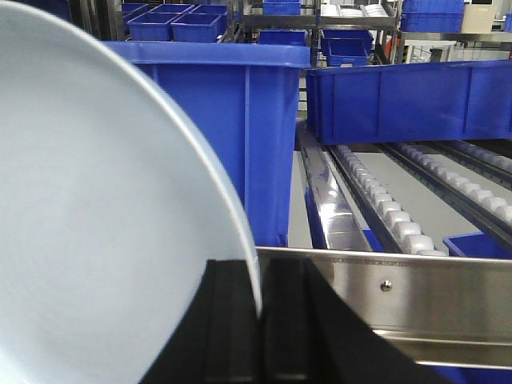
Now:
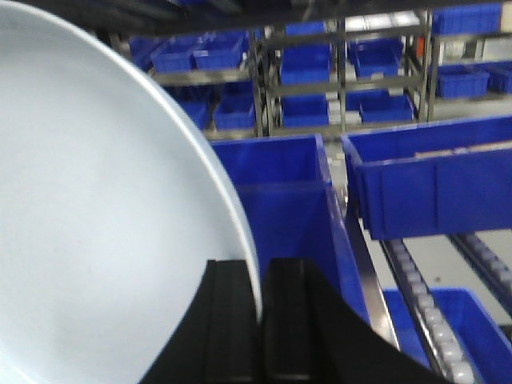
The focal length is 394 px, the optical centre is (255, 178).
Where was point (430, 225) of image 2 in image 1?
[372, 132]
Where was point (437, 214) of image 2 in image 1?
[379, 121]
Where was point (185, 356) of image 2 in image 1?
on the gripper
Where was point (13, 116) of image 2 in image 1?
out of view
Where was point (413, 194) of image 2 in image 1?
[360, 101]
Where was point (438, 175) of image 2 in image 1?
[382, 84]
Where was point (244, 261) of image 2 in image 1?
on the gripper
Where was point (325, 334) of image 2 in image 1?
on the gripper
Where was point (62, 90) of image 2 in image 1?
out of view
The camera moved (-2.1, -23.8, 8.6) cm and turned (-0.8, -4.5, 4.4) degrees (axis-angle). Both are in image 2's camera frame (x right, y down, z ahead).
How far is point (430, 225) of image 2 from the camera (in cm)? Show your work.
In image 1: (372, 132)
Lens distortion: small
With the camera's turn undone = (372, 132) rotated by (0.8, 4.5, -4.4) degrees = (403, 115)
Shift in y = 115 − 225 = -110 px
Pixels from centre = 115 − 178 = -63 px
Depth = (focal length × move down − pixels from centre × move ahead) ÷ shift = (394 × (-23.8) − (-63) × 8.6) ÷ (-110) = (-9377.2 − (-541.8)) ÷ (-110) = -8835.4 ÷ (-110) = 80.3 cm
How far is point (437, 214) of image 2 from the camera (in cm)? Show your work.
In image 1: (379, 121)
Lens distortion: small
With the camera's turn undone = (379, 121) rotated by (0.8, 4.5, -4.4) degrees = (409, 103)
Shift in y = 103 − 214 = -111 px
Pixels from centre = 103 − 178 = -75 px
Depth = (focal length × move down − pixels from centre × move ahead) ÷ shift = (394 × (-23.8) − (-75) × 8.6) ÷ (-111) = (-9377.2 − (-645)) ÷ (-111) = -8732.2 ÷ (-111) = 78.7 cm
